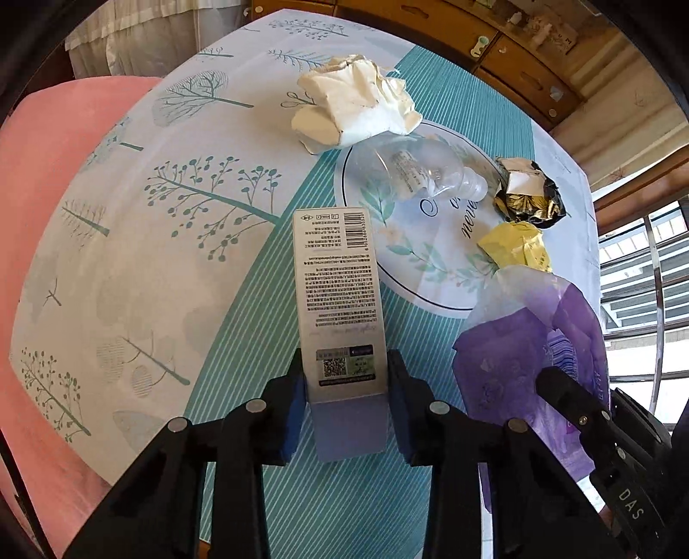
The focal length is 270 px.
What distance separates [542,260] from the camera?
157mm

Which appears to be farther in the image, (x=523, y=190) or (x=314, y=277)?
(x=523, y=190)

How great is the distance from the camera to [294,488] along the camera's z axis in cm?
13.3

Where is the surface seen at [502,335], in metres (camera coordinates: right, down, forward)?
(0.071, 0.020, 0.102)

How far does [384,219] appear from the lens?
0.594 feet

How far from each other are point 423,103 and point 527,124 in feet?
0.704

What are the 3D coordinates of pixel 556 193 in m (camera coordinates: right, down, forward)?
(0.189, -0.086, 0.167)

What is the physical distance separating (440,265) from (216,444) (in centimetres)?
17.4

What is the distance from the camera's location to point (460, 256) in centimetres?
18.8

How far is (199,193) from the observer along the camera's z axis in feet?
0.521

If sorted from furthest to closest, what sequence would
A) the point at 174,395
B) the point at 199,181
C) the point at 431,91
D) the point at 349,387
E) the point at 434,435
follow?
the point at 431,91 > the point at 199,181 > the point at 174,395 > the point at 349,387 > the point at 434,435

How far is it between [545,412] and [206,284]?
20.6 centimetres

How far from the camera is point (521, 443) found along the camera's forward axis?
50mm

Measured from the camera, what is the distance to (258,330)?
0.150 metres

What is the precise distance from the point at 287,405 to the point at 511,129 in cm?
39.5

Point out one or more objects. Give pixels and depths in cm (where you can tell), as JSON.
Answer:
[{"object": "pink cushioned seat", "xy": [43, 172]}, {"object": "table", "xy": [172, 215], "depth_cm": 15.2}, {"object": "yellow paper ball", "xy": [515, 247], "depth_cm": 16.1}, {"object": "white crumpled paper", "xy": [358, 108], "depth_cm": 12.9}, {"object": "clear plastic bottle", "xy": [422, 172]}]

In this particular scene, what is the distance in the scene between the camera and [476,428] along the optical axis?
2.41 inches
